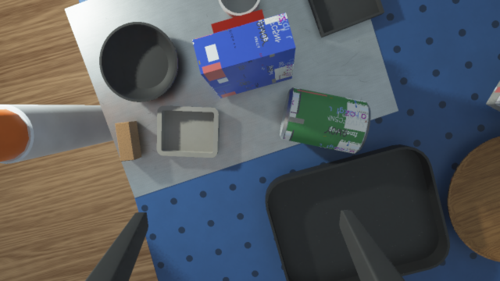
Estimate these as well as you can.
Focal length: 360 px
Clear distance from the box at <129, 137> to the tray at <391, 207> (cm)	19.9
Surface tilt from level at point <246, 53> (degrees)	10
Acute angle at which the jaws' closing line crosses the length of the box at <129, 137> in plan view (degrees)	84
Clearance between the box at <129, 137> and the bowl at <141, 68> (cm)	3.0
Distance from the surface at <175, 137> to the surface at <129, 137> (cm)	6.7
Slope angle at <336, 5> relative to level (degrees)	0
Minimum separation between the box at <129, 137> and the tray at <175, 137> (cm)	3.0
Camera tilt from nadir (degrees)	6
